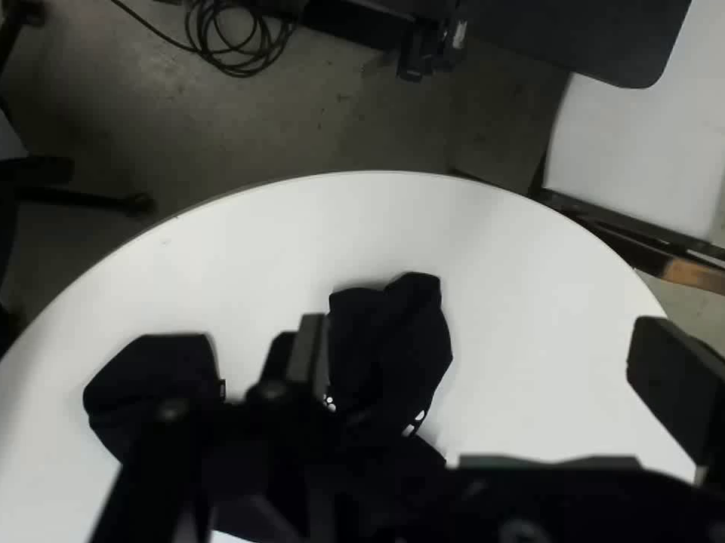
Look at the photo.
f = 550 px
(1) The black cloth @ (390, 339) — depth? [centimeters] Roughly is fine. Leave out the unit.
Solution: 61
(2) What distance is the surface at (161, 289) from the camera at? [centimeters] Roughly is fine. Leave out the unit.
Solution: 57
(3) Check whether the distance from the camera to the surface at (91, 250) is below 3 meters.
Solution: yes
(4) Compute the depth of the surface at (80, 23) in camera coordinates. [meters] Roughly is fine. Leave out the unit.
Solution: 1.28
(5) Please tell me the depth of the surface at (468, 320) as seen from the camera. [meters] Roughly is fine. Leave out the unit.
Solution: 0.64
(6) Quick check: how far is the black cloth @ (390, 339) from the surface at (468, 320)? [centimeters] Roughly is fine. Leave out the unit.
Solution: 10
